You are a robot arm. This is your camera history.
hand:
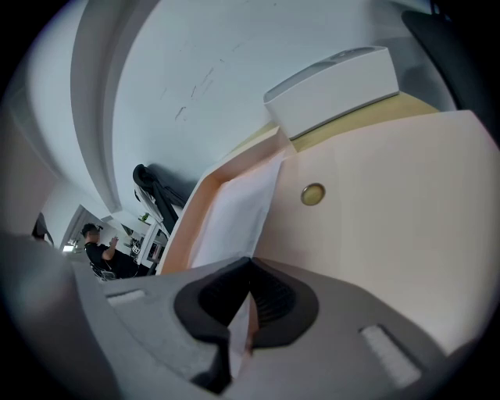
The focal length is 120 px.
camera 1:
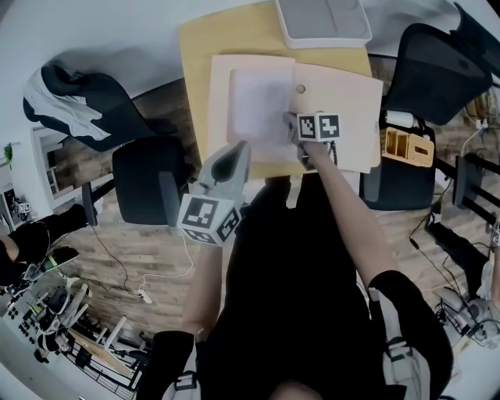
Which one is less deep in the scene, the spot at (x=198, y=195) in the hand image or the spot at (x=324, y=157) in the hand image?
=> the spot at (x=324, y=157) in the hand image
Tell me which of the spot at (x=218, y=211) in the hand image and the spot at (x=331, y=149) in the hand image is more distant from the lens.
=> the spot at (x=218, y=211) in the hand image
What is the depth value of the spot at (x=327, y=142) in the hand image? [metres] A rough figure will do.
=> about 0.15 m
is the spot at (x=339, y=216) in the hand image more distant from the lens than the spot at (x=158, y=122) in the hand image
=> no
